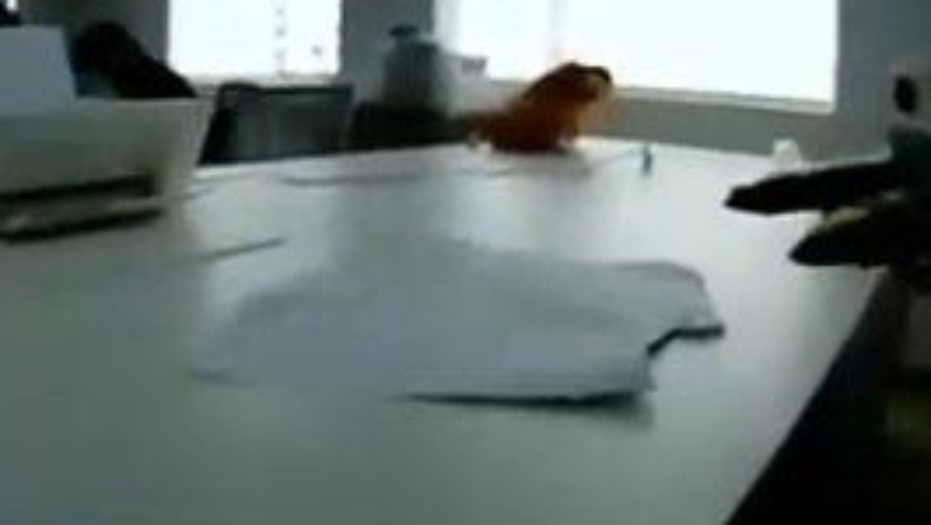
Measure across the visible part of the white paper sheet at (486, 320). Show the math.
True size ≈ 37.7 cm
Edge pixels: (234, 312), (720, 328)
Apparent size = √((720 - 234)² + (328 - 312)²) = 486 px
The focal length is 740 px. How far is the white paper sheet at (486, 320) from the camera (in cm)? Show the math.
Depth = focal length · true size / apparent size = 740 · 37.7 / 486 = 57.4 cm
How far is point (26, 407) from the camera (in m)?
0.365
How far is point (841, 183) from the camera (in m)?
0.430
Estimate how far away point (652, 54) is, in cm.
257.2
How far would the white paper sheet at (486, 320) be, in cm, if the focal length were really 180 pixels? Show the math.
Depth = focal length · true size / apparent size = 180 · 37.7 / 486 = 14.0 cm
